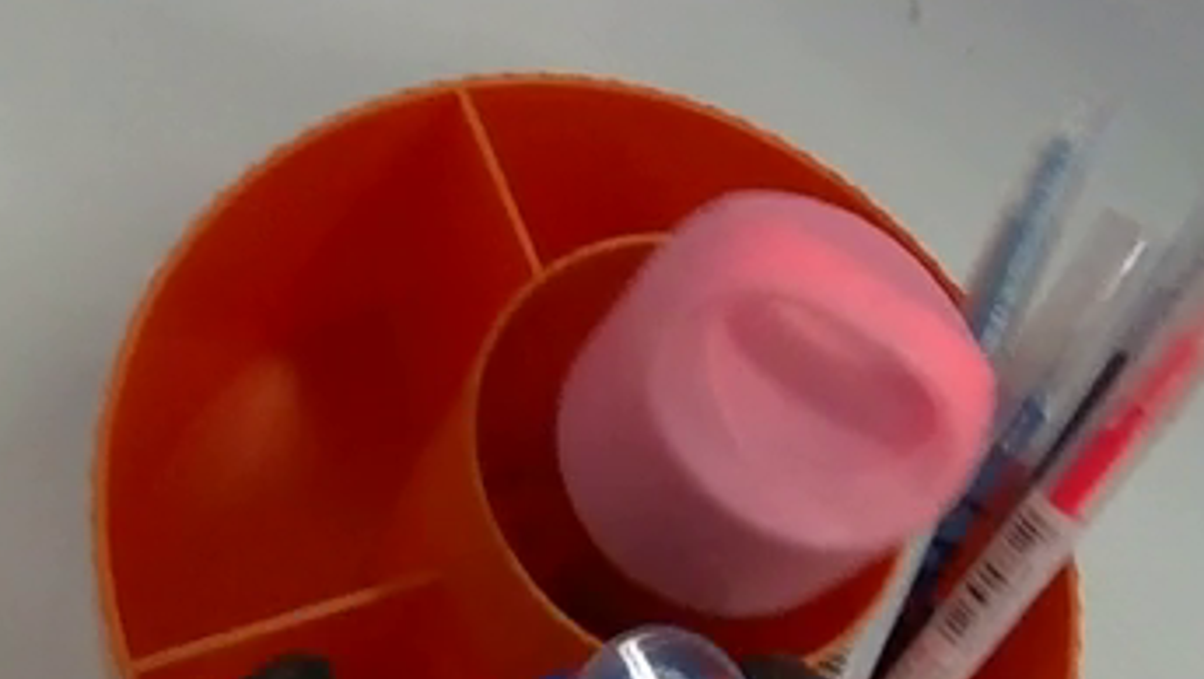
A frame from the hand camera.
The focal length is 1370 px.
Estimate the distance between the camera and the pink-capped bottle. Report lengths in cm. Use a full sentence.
In camera coordinates, the pink-capped bottle has a depth of 14.3 cm.
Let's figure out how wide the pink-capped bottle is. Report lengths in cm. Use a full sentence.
The physical width of the pink-capped bottle comes out to 3.9 cm.
